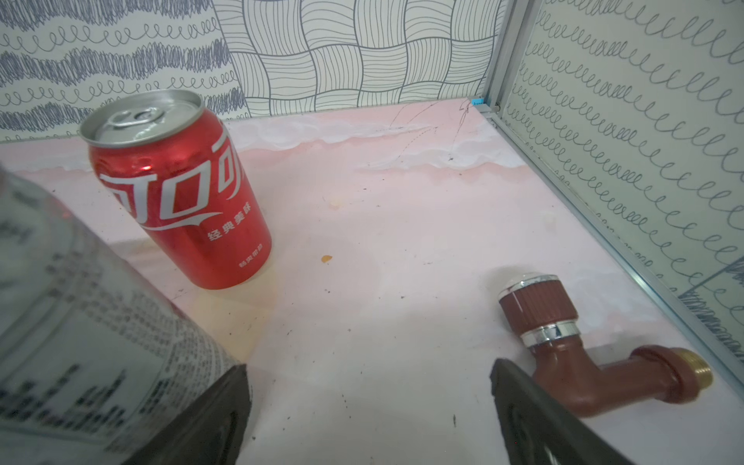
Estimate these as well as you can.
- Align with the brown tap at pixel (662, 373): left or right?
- Right, judging by the image.
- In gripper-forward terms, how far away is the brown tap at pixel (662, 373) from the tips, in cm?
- 3.0 cm more.
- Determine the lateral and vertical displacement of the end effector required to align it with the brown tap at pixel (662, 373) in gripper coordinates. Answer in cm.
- It's 15.5 cm right and 3.8 cm down.
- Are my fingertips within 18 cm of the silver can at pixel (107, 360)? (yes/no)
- yes
